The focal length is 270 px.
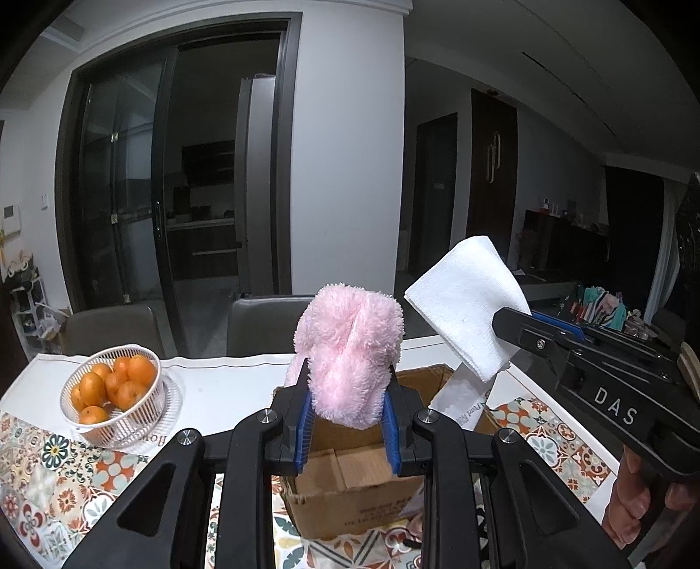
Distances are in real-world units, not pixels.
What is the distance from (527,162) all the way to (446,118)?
104.8cm

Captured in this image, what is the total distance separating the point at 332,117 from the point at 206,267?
2.542m

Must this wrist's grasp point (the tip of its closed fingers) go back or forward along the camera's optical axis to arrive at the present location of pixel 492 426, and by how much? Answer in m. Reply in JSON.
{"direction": "forward", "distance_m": 0.113}

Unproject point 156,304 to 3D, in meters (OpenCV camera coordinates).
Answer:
(-1.190, 0.042, 1.377)

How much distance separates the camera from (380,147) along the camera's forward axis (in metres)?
1.240

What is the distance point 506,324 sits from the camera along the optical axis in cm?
13.2

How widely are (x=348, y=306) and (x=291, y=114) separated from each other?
1364 millimetres

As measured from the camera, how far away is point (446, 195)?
2.713 m

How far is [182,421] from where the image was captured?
1.266 ft

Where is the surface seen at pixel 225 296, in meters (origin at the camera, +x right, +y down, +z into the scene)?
(-1.272, -0.007, 2.622)

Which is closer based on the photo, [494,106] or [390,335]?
[390,335]

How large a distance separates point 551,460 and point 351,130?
146.7cm

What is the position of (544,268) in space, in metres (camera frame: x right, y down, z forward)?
(2.417, -0.356, 2.628)

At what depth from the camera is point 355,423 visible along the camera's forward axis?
9.0 cm

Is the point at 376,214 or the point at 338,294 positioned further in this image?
the point at 376,214

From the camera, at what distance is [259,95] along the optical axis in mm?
1146

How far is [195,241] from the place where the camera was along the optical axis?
286.3cm

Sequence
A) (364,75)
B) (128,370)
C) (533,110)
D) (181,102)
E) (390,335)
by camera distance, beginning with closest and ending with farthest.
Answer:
(390,335) → (128,370) → (364,75) → (533,110) → (181,102)

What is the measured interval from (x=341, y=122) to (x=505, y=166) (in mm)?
2026

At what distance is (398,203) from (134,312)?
1310 mm

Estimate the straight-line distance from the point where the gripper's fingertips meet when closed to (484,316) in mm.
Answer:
88

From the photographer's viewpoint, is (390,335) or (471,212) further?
(471,212)

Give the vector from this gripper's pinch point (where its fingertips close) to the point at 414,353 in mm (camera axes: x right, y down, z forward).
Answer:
(166, 103, 507)

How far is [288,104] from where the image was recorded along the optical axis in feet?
3.469

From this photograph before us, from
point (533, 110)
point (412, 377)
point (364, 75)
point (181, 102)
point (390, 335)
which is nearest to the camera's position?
point (390, 335)

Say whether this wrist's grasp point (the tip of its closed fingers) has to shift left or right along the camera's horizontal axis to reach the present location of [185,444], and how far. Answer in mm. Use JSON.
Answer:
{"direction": "left", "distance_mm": 47}

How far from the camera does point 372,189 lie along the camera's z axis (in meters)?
1.323
